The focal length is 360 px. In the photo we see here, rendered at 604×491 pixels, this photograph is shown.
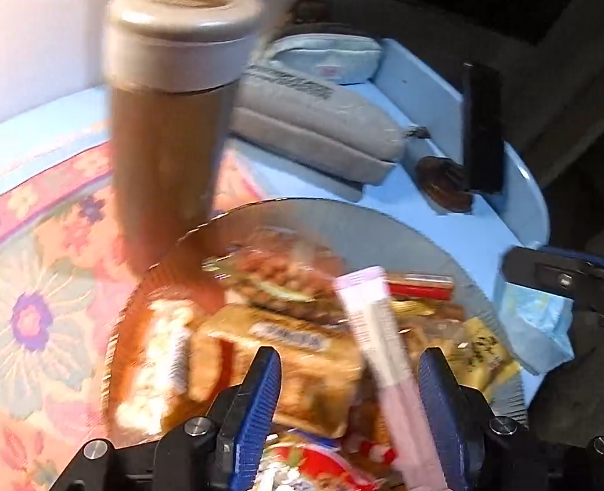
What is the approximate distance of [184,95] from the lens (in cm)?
12.9

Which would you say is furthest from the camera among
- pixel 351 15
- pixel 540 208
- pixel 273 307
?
pixel 351 15

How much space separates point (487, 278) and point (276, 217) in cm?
27.6

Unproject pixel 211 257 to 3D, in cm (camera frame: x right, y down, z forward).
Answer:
(-5.3, 0.6, 20.6)

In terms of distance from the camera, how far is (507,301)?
0.33 metres

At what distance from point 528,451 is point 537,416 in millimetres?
1147

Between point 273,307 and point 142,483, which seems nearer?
point 142,483

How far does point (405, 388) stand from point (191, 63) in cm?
17.4

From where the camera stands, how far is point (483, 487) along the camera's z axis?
0.06 metres

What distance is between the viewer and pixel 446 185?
0.42 metres

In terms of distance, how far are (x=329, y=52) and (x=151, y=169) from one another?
0.36 metres

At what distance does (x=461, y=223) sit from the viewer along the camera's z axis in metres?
0.41

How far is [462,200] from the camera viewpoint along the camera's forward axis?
0.42 meters

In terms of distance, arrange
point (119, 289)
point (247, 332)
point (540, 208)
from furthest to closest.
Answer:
point (540, 208) → point (119, 289) → point (247, 332)

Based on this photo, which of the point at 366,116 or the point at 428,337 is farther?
the point at 366,116

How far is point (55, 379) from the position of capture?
192 mm

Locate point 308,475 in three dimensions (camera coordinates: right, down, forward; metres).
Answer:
(0.000, 0.102, 0.136)

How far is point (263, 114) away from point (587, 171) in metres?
2.34

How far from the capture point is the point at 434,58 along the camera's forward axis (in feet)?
2.41

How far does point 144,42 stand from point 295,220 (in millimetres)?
157

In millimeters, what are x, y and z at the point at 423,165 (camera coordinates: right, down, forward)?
(155, -106, 439)

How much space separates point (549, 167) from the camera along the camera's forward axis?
1440 millimetres

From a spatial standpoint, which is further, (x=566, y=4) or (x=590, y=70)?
(x=590, y=70)
